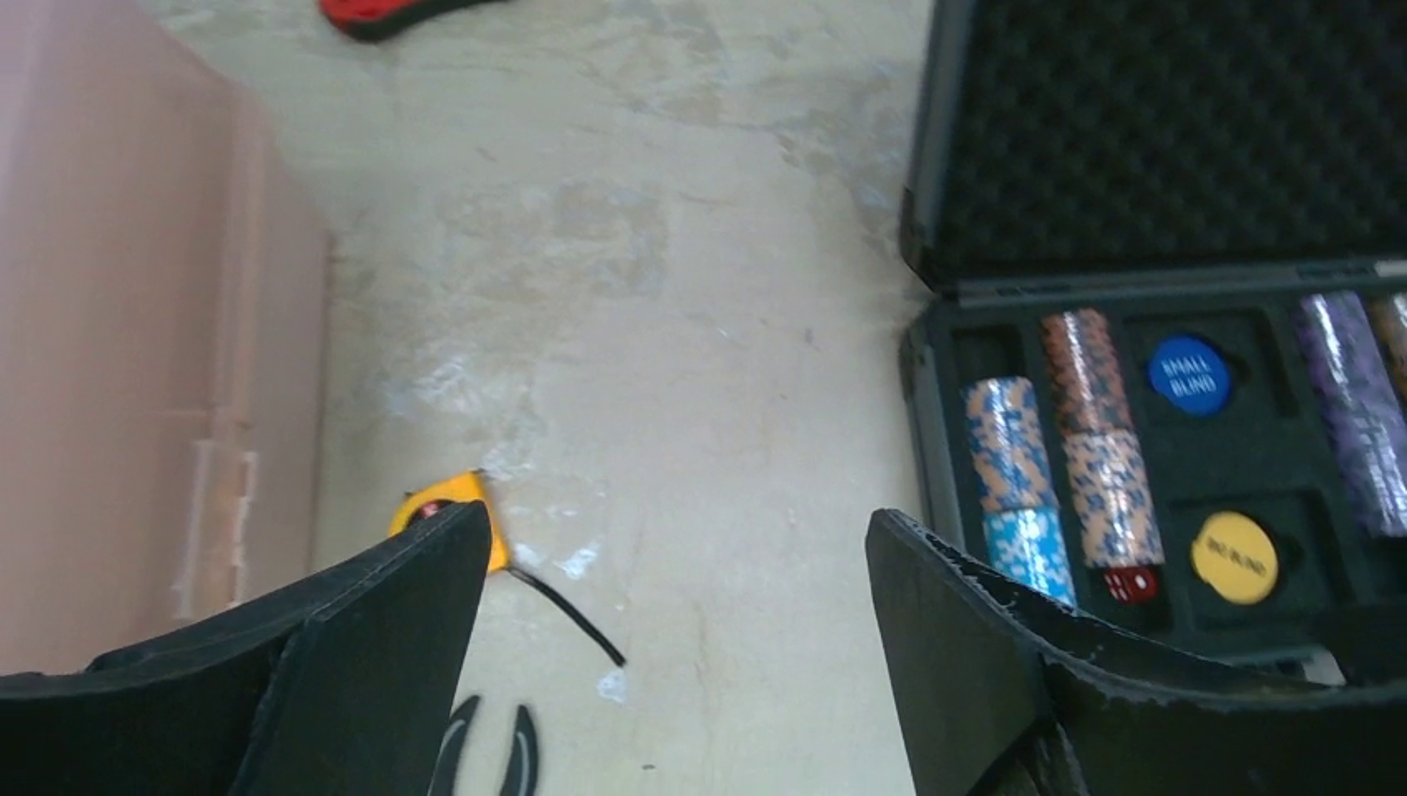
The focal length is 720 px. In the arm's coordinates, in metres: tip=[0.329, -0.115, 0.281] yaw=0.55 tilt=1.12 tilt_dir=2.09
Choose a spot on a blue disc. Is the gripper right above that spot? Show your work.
Blue disc: pixel (1188, 373)
Where the gripper would land: (669, 577)
Offset right in the picture ~ 0.305 m
Offset up in the picture ~ 0.117 m
Picture right, in the arm's axes = (cos(yaw), sin(yaw)) = (cos(0.55), sin(0.55)) = (0.853, 0.523)
Picture up, in the arm's axes = (-sin(yaw), cos(yaw)) = (-0.523, 0.853)
Move = offset right * picture right + offset up * picture up = 0.305 * (0.853, 0.523) + 0.117 * (-0.523, 0.853) = (0.199, 0.259) m
New position = tip + move = (0.329, -0.115) + (0.199, 0.259) = (0.528, 0.144) m
Length of the move = sqrt(0.199**2 + 0.259**2) = 0.327 m
Lined up (within 0.02 m)? 0.327 >= 0.02, so no
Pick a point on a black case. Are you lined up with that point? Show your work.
Black case: pixel (1160, 165)
Where the gripper would land: (669, 577)
Offset right in the picture ~ 0.269 m
Offset up in the picture ~ 0.221 m
Picture right, in the arm's axes = (cos(yaw), sin(yaw)) = (cos(0.55), sin(0.55)) = (0.853, 0.523)
Picture up, in the arm's axes = (-sin(yaw), cos(yaw)) = (-0.523, 0.853)
Move = offset right * picture right + offset up * picture up = 0.269 * (0.853, 0.523) + 0.221 * (-0.523, 0.853) = (0.114, 0.329) m
New position = tip + move = (0.329, -0.115) + (0.114, 0.329) = (0.443, 0.214) m
Length of the move = sqrt(0.114**2 + 0.329**2) = 0.348 m
Lined up (within 0.02 m)? 0.348 >= 0.02, so no
